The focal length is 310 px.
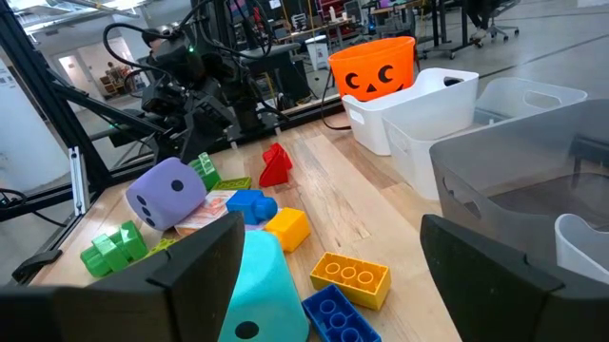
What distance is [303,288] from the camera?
0.30m

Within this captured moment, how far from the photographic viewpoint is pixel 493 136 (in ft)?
1.05

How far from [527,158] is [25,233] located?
0.82m

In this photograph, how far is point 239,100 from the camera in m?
0.69

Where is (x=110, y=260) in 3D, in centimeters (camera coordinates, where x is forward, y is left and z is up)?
(38.9, 24.6, -11.1)

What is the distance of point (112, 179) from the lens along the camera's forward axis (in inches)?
27.02

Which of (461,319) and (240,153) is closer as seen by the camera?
(461,319)

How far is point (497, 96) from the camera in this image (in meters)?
0.48

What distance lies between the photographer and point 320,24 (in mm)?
4460

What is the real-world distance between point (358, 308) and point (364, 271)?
0.03m

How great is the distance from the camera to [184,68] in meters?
0.50

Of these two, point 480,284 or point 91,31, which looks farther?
point 91,31

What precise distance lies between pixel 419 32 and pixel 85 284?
5.46 m

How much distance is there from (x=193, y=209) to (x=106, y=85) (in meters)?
4.90

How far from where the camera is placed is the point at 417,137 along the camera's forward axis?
0.49 metres

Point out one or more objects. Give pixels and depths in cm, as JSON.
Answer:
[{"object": "cyan die", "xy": [262, 289], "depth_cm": 20.1}]

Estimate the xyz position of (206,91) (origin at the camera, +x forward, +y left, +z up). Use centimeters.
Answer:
(51.1, 16.5, 13.5)

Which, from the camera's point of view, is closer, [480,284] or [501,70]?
[480,284]
